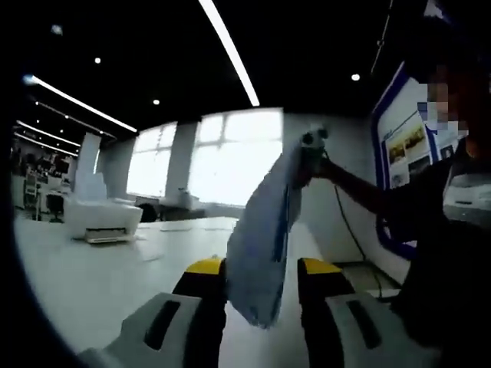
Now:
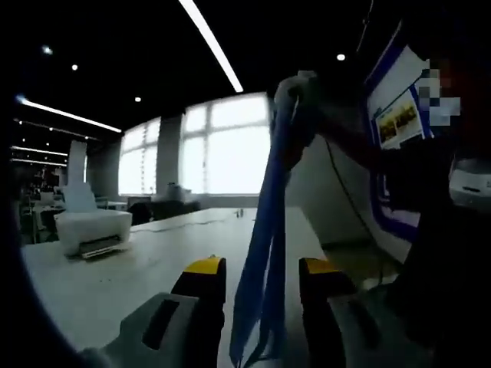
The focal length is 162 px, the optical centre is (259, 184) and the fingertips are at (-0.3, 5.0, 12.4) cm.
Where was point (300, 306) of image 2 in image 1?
[298, 307]
